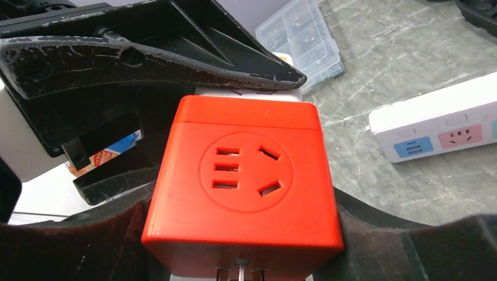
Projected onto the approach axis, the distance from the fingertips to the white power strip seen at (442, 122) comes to 0.085 metres.
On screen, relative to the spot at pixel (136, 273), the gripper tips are higher.
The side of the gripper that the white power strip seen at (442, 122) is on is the right.
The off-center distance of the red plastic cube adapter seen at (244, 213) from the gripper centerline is 0.003 metres to the right.
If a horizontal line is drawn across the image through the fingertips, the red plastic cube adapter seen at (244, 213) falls below it.
